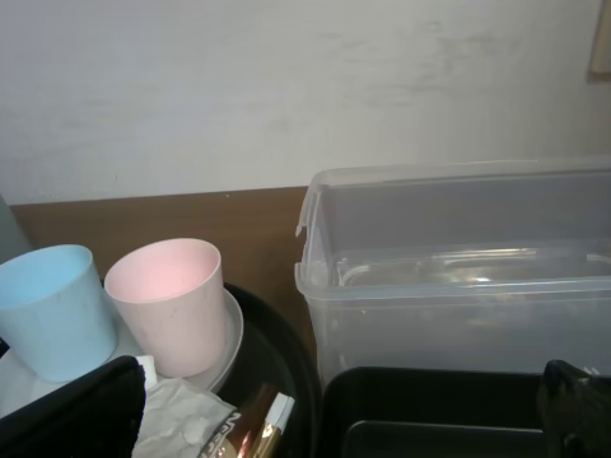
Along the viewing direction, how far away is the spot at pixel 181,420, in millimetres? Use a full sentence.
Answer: The distance from the camera to the spot at pixel 181,420 is 266mm.
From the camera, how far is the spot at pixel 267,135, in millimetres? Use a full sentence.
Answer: In this image, the depth of the spot at pixel 267,135 is roughly 598mm.
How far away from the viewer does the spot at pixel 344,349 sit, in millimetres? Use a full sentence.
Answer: The estimated depth of the spot at pixel 344,349 from the camera is 257mm.
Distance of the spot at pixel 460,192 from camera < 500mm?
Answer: Yes
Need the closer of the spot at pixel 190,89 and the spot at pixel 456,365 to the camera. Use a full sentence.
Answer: Comparing the spot at pixel 190,89 with the spot at pixel 456,365, the nearer to the camera is the spot at pixel 456,365.
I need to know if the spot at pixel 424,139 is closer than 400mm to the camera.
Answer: No
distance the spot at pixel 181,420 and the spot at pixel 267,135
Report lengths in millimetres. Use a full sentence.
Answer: The spot at pixel 267,135 lies at a distance from the spot at pixel 181,420 of about 419mm.
